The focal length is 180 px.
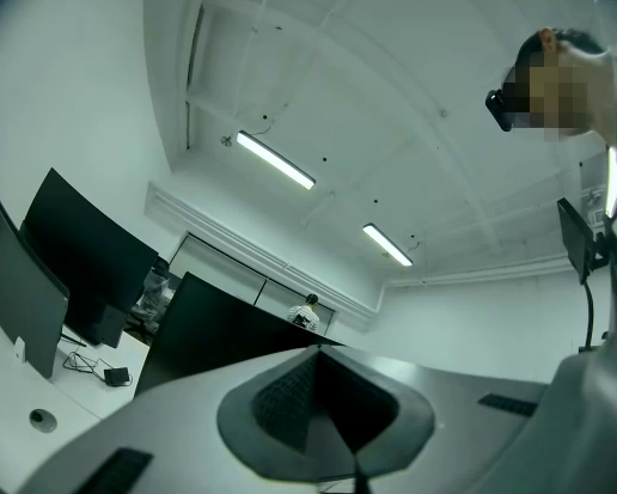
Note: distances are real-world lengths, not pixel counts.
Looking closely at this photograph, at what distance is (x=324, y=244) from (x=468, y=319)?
3.132 metres

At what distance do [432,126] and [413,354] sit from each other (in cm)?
369.8

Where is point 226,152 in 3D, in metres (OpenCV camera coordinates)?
(-1.585, -1.839, 3.137)

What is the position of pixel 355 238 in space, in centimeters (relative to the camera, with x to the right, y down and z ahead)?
(102.4, -18.7, 382.9)

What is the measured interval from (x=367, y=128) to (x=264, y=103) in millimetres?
1439

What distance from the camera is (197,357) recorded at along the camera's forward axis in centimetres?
22.1

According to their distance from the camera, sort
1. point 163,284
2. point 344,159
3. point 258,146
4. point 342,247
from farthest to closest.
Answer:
point 342,247
point 344,159
point 258,146
point 163,284

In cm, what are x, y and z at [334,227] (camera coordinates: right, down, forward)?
(54.7, -41.3, 381.2)

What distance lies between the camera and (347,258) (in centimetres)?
399.5

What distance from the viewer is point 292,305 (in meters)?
3.662

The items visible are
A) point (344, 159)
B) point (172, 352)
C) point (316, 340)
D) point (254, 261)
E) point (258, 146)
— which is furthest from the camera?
point (254, 261)

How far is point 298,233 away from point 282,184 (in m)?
1.014

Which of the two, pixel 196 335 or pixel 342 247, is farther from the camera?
pixel 342 247

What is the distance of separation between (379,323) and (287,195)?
3.561 meters

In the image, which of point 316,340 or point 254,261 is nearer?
point 316,340

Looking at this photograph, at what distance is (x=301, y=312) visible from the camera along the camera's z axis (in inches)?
93.24

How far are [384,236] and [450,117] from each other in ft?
5.896

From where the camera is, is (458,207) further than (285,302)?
No

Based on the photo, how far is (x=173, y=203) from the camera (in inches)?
107.00

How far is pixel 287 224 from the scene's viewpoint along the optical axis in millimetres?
3622

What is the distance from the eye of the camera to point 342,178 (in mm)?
2789

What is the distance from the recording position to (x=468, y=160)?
1652 mm

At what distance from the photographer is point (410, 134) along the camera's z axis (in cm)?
178.6
